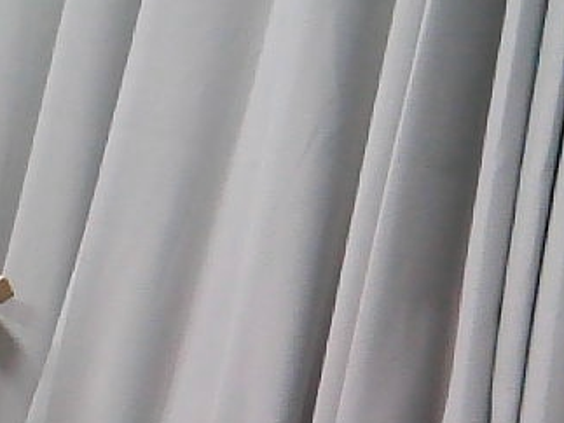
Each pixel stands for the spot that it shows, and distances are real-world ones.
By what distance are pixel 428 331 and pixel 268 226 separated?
0.578 ft

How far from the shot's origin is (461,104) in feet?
2.283

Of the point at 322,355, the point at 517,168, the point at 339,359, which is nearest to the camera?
the point at 517,168

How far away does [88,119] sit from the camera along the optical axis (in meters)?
0.953

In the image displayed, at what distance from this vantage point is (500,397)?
61.3 centimetres

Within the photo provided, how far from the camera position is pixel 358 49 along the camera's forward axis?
0.771 meters

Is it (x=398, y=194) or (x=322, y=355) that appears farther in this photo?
(x=322, y=355)

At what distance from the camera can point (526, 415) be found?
598 mm

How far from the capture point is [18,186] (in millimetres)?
1032

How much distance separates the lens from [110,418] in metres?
0.870

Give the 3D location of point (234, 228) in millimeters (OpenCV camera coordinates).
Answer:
(-46, 16, 840)

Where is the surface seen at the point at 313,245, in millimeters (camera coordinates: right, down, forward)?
(28, 30, 759)

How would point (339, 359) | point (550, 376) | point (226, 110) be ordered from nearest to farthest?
point (550, 376), point (339, 359), point (226, 110)

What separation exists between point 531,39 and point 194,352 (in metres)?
0.439

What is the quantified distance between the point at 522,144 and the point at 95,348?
486mm

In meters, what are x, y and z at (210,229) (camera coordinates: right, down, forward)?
(-0.073, 0.019, 0.879)

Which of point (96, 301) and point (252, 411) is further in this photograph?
point (96, 301)

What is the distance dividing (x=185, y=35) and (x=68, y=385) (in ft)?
1.240

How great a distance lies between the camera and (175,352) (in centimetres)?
87.4

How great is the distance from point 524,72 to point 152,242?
1.340 feet

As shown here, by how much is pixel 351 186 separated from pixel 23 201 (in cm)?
39.8

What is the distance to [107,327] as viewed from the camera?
0.881 meters

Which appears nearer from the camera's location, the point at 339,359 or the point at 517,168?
the point at 517,168
